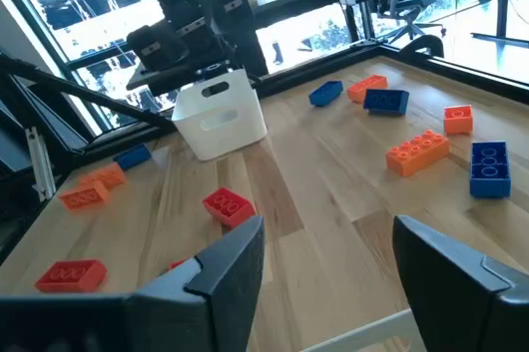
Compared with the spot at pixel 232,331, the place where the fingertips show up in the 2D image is higher.
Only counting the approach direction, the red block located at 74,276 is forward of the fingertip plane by 7.1 in.
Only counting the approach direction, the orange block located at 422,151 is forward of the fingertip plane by 9.7 in.
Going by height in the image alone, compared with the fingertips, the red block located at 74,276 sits lower.
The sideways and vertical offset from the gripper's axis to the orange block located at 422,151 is 4.8 in right and 1.8 in down.
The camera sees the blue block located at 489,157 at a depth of 12.3 in.
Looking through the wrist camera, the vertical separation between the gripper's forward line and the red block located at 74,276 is 6.4 in down.
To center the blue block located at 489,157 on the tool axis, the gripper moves 6.8 in right and 1.5 in down.
